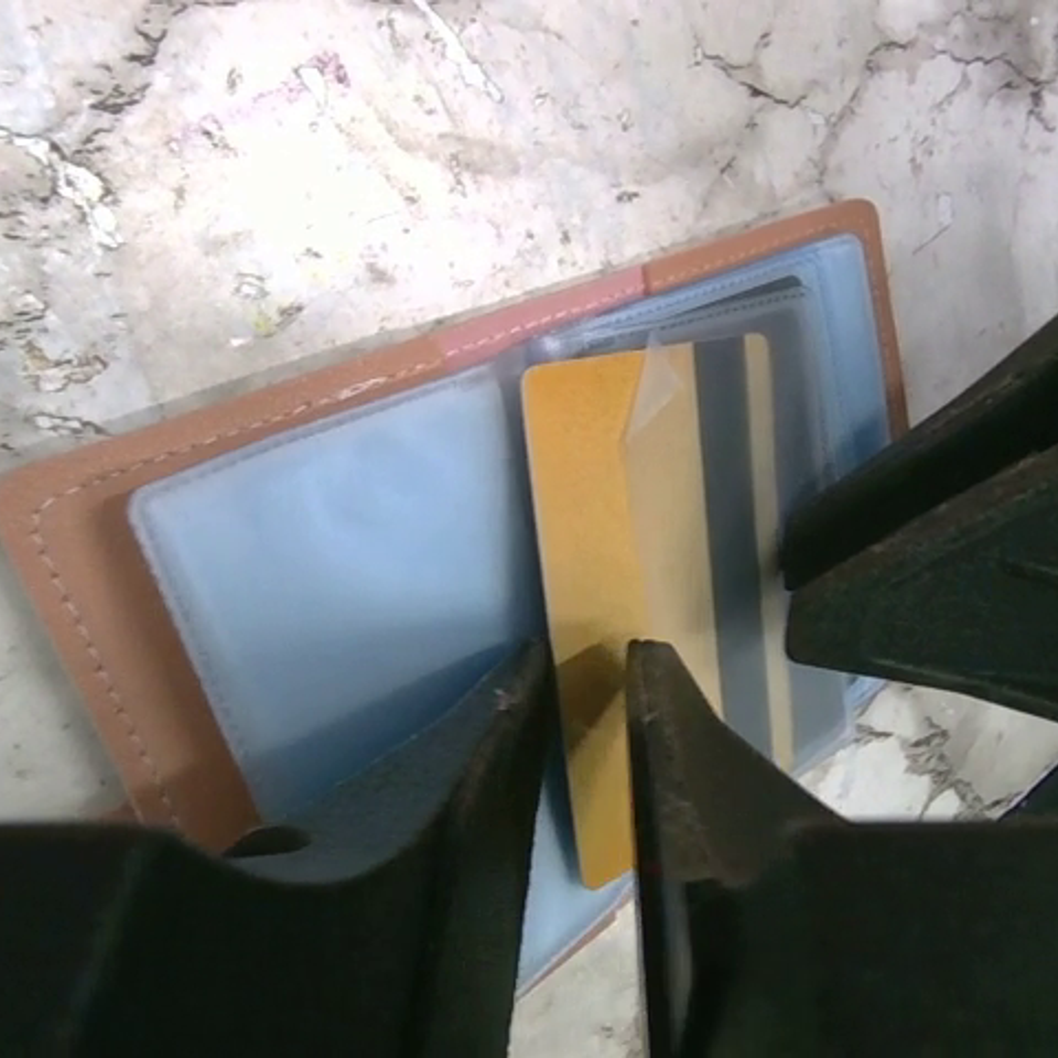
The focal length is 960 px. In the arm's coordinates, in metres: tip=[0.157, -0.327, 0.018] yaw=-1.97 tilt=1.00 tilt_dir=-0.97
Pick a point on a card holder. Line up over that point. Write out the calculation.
Card holder: at (87, 554)
Going straight down, the gripper lands at: (582, 659)
Offset right in the image ≈ -0.066 m
Offset up in the image ≈ 0.020 m
Image right, in the arm's axes = (cos(yaw), sin(yaw)) = (cos(-1.97), sin(-1.97)) = (-0.389, -0.921)
Image up, in the arm's axes = (-sin(yaw), cos(yaw)) = (0.921, -0.389)
Move = offset right * image right + offset up * image up = -0.066 * (-0.389, -0.921) + 0.020 * (0.921, -0.389) = (0.044, 0.053) m
Goal = tip + move = (0.157, -0.327) + (0.044, 0.053) = (0.201, -0.274) m
Distance to move = sqrt(0.044^2 + 0.053^2) = 0.069 m
Already lined up (within 0.02 m)? 0.069 >= 0.02, so no
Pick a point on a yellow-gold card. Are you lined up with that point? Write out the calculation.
Yellow-gold card: at (613, 508)
Going straight down, the gripper lands at: (582, 659)
Offset right in the image ≈ 0.004 m
Offset up in the image ≈ 0.023 m
Image right, in the arm's axes = (cos(yaw), sin(yaw)) = (cos(-1.97), sin(-1.97)) = (-0.389, -0.921)
Image up, in the arm's axes = (-sin(yaw), cos(yaw)) = (0.921, -0.389)
Move = offset right * image right + offset up * image up = 0.004 * (-0.389, -0.921) + 0.023 * (0.921, -0.389) = (0.020, -0.013) m
Goal = tip + move = (0.157, -0.327) + (0.020, -0.013) = (0.177, -0.340) m
Distance to move = sqrt(0.020^2 + (-0.013)^2) = 0.024 m
Lined up (within 0.02 m)? 0.024 >= 0.02, so no
